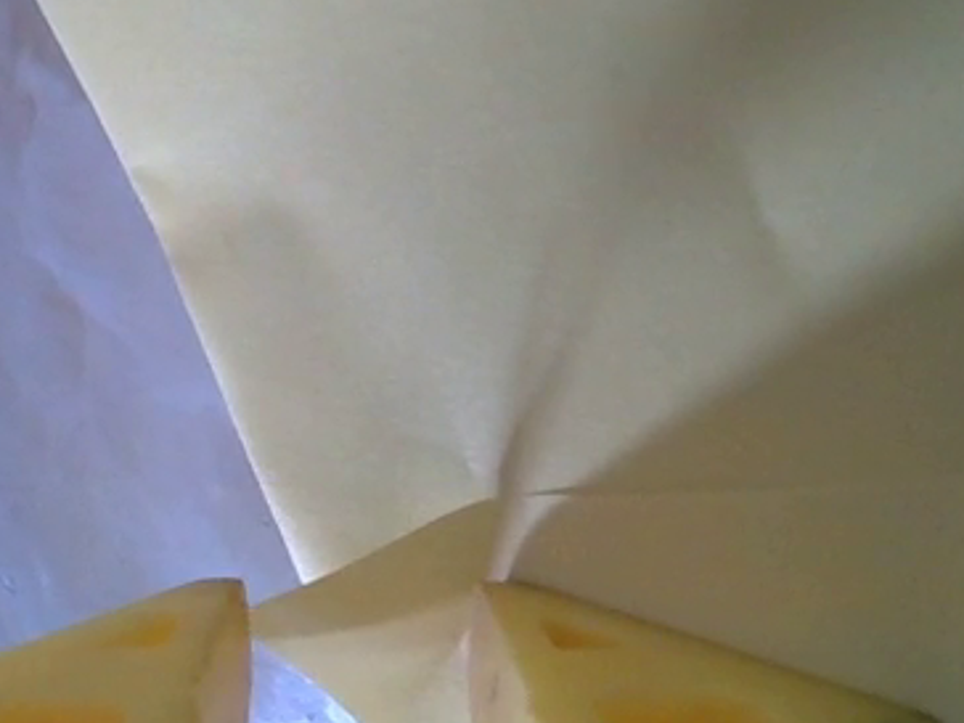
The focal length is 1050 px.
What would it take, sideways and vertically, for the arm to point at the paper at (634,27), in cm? right: 1.6 / up: 5.6
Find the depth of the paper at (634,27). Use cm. 6.6
